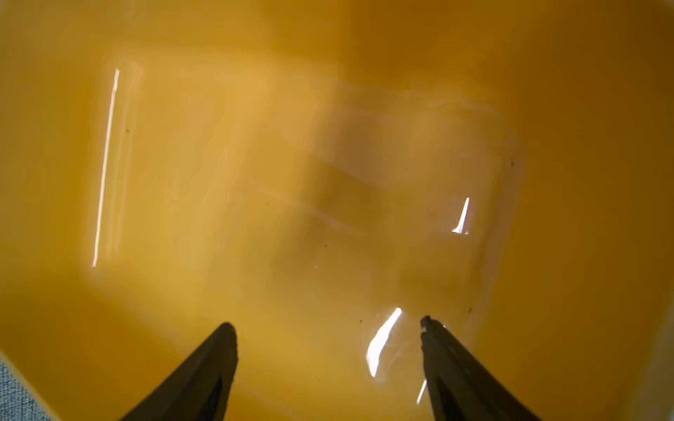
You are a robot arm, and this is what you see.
the spot at (467, 360) z-depth:
7.2 cm
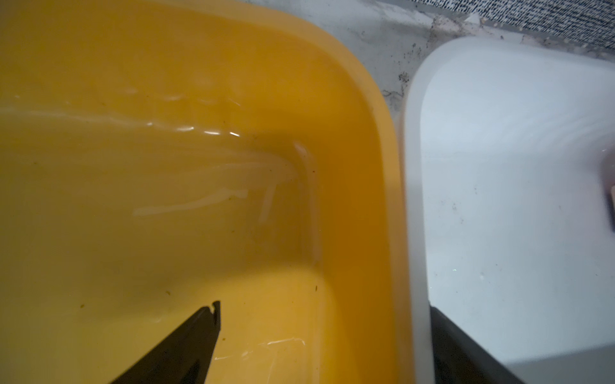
the spot at (292, 143) z-depth:
14.3 cm
